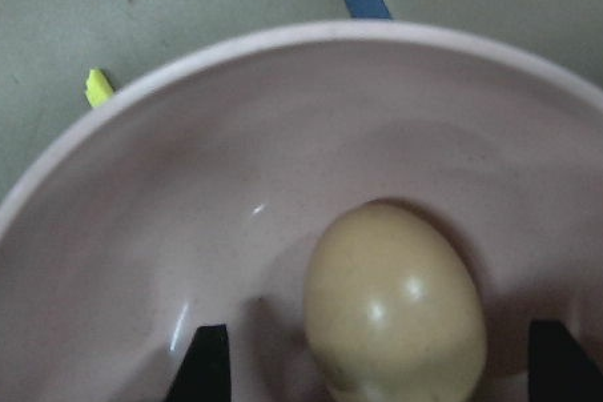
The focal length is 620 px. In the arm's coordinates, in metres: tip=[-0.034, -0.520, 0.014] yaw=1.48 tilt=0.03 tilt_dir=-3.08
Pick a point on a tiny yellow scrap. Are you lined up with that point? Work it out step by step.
Tiny yellow scrap: pixel (96, 87)
Spot straight below the gripper: (376, 350)
Gap right in the image ~ -0.076 m
Gap up in the image ~ 0.069 m
Image right, in the arm's axes = (cos(yaw), sin(yaw)) = (cos(1.48), sin(1.48)) = (0.091, 0.996)
Image up, in the arm's axes = (-sin(yaw), cos(yaw)) = (-0.996, 0.091)
Move = gap right * image right + gap up * image up = -0.076 * (0.091, 0.996) + 0.069 * (-0.996, 0.091) = (-0.076, -0.069) m
Goal = tip + move = (-0.034, -0.520) + (-0.076, -0.069) = (-0.110, -0.589) m
Distance to move = sqrt((-0.076)**2 + (-0.069)**2) = 0.103 m
Lined up (within 0.02 m)? 0.103 >= 0.02, so no
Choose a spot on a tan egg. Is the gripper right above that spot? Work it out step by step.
Tan egg: pixel (394, 334)
Spot straight below the gripper: (376, 350)
Gap right in the image ~ 0.004 m
Gap up in the image ~ 0.011 m
Image right, in the arm's axes = (cos(yaw), sin(yaw)) = (cos(1.48), sin(1.48)) = (0.091, 0.996)
Image up, in the arm's axes = (-sin(yaw), cos(yaw)) = (-0.996, 0.091)
Move = gap right * image right + gap up * image up = 0.004 * (0.091, 0.996) + 0.011 * (-0.996, 0.091) = (-0.011, 0.005) m
Goal = tip + move = (-0.034, -0.520) + (-0.011, 0.005) = (-0.045, -0.515) m
Distance to move = sqrt((-0.011)**2 + 0.005**2) = 0.012 m
Lined up (within 0.02 m)? 0.012 < 0.02, so yes
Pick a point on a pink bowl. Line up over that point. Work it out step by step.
Pink bowl: pixel (300, 155)
Spot straight below the gripper: (376, 350)
Gap right in the image ~ -0.019 m
Gap up in the image ~ 0.052 m
Image right, in the arm's axes = (cos(yaw), sin(yaw)) = (cos(1.48), sin(1.48)) = (0.091, 0.996)
Image up, in the arm's axes = (-sin(yaw), cos(yaw)) = (-0.996, 0.091)
Move = gap right * image right + gap up * image up = -0.019 * (0.091, 0.996) + 0.052 * (-0.996, 0.091) = (-0.054, -0.014) m
Goal = tip + move = (-0.034, -0.520) + (-0.054, -0.014) = (-0.088, -0.534) m
Distance to move = sqrt((-0.054)**2 + (-0.014)**2) = 0.056 m
Lined up before the move (within 0.02 m)? 0.056 >= 0.02, so no
